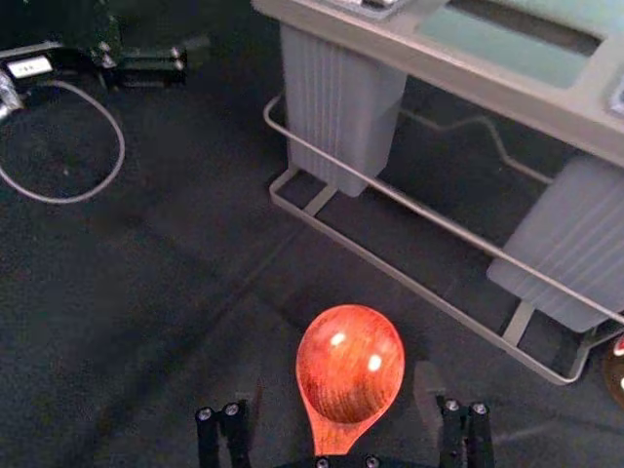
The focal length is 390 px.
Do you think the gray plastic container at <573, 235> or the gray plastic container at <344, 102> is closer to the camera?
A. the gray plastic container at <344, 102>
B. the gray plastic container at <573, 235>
B
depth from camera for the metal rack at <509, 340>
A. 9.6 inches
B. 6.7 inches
A
